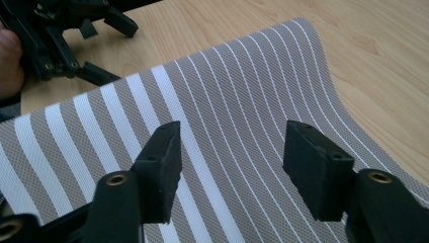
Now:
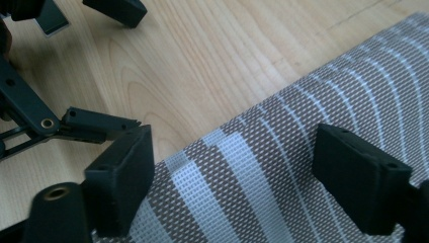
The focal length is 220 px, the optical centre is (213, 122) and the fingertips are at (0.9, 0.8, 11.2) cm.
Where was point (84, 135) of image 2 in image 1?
[90, 77]
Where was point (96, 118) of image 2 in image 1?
[97, 69]
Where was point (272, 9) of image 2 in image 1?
[216, 29]
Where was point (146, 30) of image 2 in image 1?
[140, 39]
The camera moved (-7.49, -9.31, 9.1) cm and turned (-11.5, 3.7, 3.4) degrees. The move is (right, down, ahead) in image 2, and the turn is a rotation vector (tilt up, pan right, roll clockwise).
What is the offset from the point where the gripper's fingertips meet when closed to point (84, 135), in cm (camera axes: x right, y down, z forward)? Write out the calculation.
In image 1: (90, 77)
Lens distortion: small
With the camera's turn undone = (90, 77) rotated by (11.5, -3.7, -3.4) degrees = (58, 34)
Parallax in y = 34 - 135 = -101 px
Pixels from centre = 34 - 122 = -88 px
Depth = (focal length × move down - pixels from centre × move ahead) / parallax = (220 × (-9.31) - (-88) × 9.1) / (-101) = (-2048.2 - (-800.8)) / (-101) = -1247.4 / (-101) = 12.4 cm
Right of the camera = (x - centre x) × depth / focal length = (84 - 213) × 12.4 / 220 = -7.3 cm
Down from the camera = (y - centre y) × depth / focal length = (135 - 122) × 12.4 / 220 = 0.7 cm
From the fingertips = (right, down, depth) - fingertips = (-7.3, 0.7, 12.4) - (0.9, 0.8, 11.2) = (-8.2, -0.1, 1.2) cm
Between the fingers? no
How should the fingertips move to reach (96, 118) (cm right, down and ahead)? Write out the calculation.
In image 1: (97, 69)
Lens distortion: small
With the camera's turn undone = (97, 69) rotated by (11.5, -3.7, -3.4) degrees = (64, 24)
Parallax in y = 24 - 118 = -94 px
Pixels from centre = 24 - 122 = -98 px
Depth = (focal length × move down - pixels from centre × move ahead) / parallax = (220 × (-9.31) - (-98) × 9.1) / (-94) = (-2048.2 - (-891.8)) / (-94) = -1156.4 / (-94) = 12.3 cm
Right of the camera = (x - centre x) × depth / focal length = (96 - 213) × 12.3 / 220 = -6.5 cm
Down from the camera = (y - centre y) × depth / focal length = (118 - 122) × 12.3 / 220 = -0.2 cm
From the fingertips = (right, down, depth) - fingertips = (-6.5, -0.2, 12.3) - (0.9, 0.8, 11.2) = (-7.4, -1.0, 1.1) cm
Between the fingers? no
